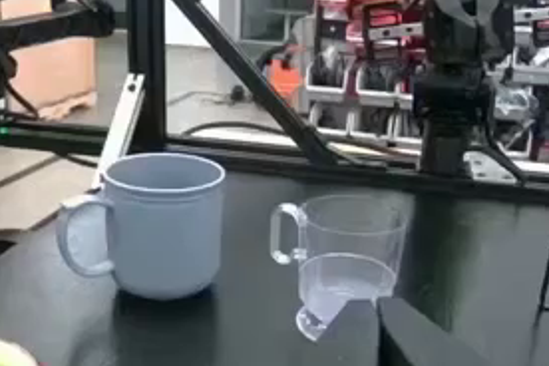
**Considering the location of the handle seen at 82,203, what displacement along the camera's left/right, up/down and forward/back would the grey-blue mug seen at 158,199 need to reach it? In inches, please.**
left 2.3, down 0.1 and forward 0.9

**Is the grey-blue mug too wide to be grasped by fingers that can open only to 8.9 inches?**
Nope

